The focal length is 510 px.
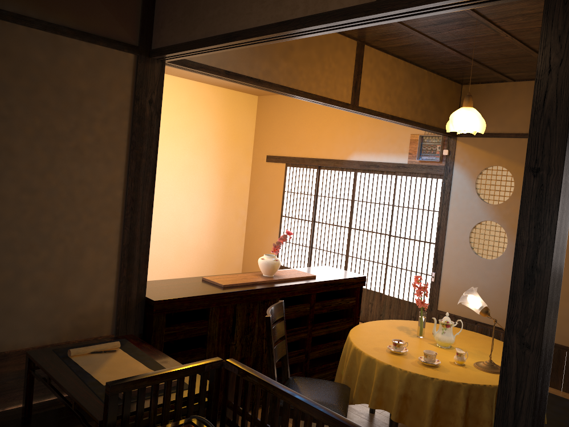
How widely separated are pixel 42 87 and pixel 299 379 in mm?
2352

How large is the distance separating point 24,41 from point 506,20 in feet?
10.1

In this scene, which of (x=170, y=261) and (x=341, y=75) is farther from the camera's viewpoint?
(x=170, y=261)

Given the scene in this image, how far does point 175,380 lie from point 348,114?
5.15 metres

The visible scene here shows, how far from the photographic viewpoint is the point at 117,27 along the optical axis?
9.44ft

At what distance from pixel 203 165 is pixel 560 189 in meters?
6.60

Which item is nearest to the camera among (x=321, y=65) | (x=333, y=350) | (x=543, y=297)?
(x=543, y=297)

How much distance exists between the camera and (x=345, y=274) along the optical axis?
4.62m

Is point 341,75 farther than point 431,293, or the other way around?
point 431,293

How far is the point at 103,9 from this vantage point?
2.81m

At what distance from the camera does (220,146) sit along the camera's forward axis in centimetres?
783

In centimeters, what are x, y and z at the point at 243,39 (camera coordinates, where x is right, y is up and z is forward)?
(-20, 83, 239)

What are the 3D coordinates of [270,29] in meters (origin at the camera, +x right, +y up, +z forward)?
(-0.06, 0.83, 2.25)

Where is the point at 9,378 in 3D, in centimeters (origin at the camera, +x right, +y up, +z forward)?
(-145, -87, 270)

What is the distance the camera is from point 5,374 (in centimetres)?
269

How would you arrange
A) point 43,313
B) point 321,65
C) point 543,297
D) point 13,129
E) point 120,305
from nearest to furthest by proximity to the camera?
point 543,297 < point 13,129 < point 43,313 < point 120,305 < point 321,65

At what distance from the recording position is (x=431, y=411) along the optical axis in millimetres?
3031

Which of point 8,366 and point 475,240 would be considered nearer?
point 8,366

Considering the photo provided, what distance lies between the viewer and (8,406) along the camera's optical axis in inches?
107

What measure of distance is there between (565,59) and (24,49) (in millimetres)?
2440

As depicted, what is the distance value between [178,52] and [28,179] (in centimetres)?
105

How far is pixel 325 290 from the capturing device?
427 cm

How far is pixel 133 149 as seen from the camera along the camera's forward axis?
3025 millimetres
